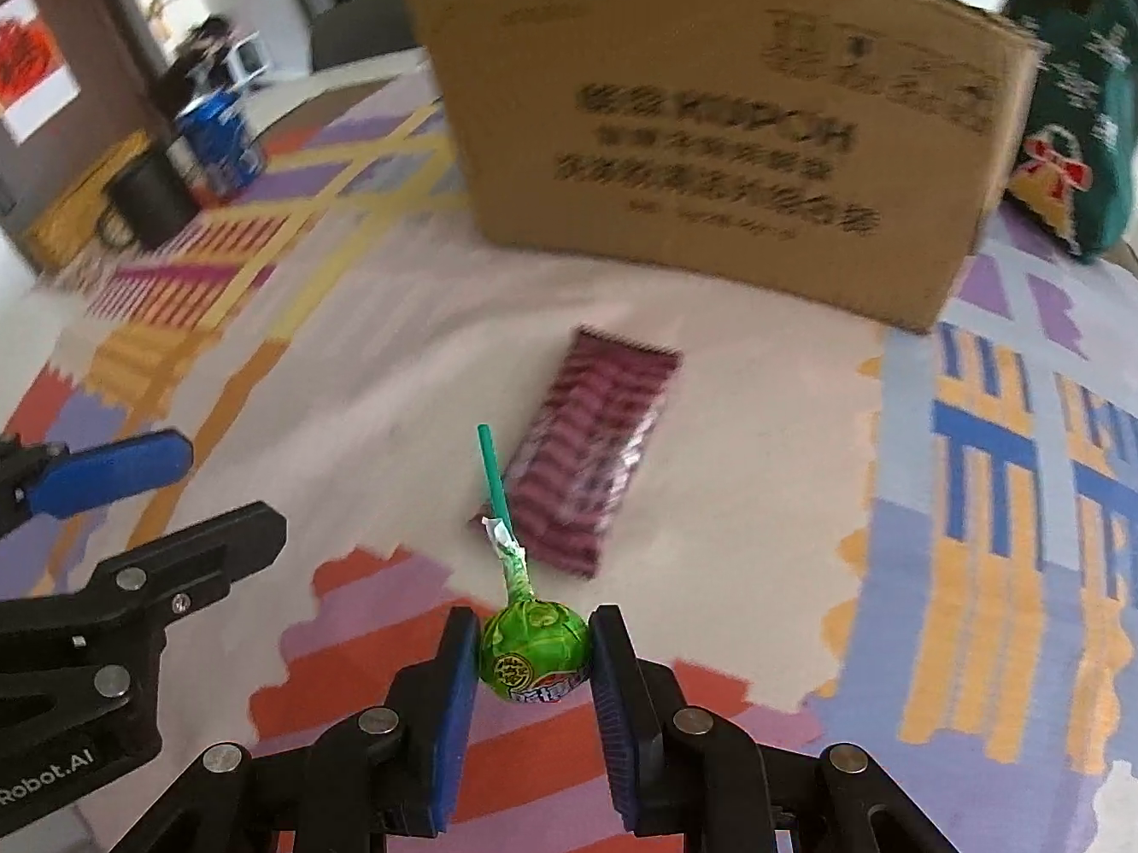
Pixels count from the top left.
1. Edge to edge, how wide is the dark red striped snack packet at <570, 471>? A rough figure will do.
approx. 41 millimeters
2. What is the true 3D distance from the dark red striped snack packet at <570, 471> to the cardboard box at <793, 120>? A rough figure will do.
approx. 151 millimeters
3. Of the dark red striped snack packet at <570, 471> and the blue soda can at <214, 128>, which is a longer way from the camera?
the blue soda can
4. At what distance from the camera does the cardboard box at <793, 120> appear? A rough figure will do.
approx. 134 millimeters
